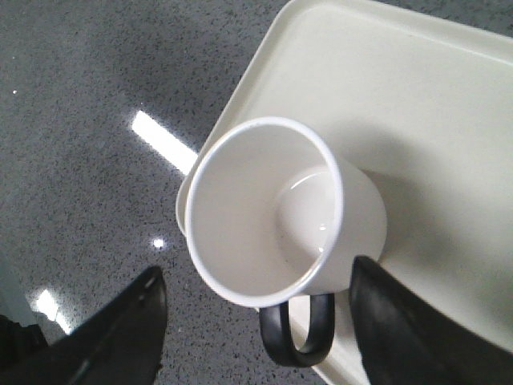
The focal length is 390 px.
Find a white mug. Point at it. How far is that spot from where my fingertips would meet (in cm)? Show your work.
Where the fingertips would meet: at (264, 291), depth: about 11.7 cm
White mug: at (282, 214), depth: about 29.2 cm
Forward = object depth - fingertip depth = 29.2 - 11.7 = 17.5 cm
Right of the fingertips: about 1.8 cm
Down from the fingertips: about -0.9 cm
Distance = sqrt(forward^2 + right^2 + down^2) = sqrt(17.5^2 + 1.8^2 + (-0.9)^2) = 17.6 cm
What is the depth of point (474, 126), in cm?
23.1
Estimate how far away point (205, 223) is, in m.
0.231
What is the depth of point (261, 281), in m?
0.223
